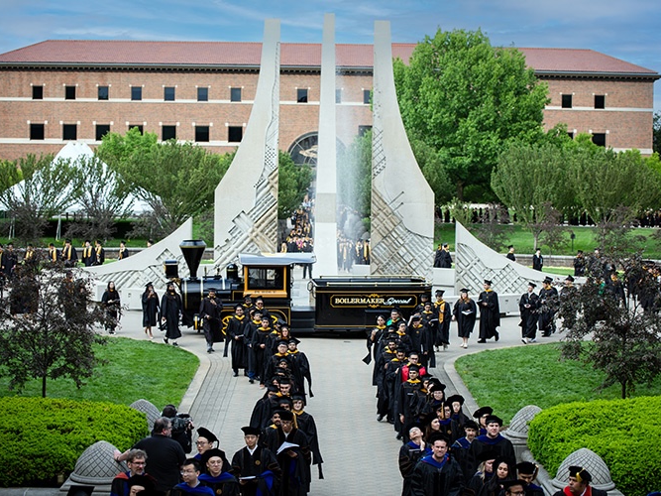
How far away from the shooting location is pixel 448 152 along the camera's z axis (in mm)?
60836

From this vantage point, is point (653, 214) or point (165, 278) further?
point (653, 214)

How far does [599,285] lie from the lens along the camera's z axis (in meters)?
16.8

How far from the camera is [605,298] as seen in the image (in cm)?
1636

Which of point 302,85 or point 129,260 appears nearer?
point 129,260

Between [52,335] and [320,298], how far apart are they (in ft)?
35.6

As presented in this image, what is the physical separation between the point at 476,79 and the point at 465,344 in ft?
124

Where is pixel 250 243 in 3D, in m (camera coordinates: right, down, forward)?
(-2.30, -0.13, 29.37)

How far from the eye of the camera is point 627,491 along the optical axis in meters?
11.8

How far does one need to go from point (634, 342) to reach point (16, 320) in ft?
30.9

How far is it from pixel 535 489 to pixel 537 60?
72.9 meters

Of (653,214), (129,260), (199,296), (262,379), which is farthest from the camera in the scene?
(653,214)

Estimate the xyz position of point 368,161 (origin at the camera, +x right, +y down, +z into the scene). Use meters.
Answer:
(1.98, -4.56, 53.98)

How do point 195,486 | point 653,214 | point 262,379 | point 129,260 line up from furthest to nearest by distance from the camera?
point 653,214 → point 129,260 → point 262,379 → point 195,486

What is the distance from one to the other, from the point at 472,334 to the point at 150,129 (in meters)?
51.8

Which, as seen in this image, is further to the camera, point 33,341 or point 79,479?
point 33,341

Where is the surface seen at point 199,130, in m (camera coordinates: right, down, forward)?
(-9.67, -8.68, 75.84)

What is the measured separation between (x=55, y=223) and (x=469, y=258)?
34464 millimetres

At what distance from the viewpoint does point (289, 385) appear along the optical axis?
13412mm

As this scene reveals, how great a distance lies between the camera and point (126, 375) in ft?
63.3

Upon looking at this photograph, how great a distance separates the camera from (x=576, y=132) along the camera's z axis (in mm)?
77938

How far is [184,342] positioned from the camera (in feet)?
81.1

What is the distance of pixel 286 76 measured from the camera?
76427 millimetres
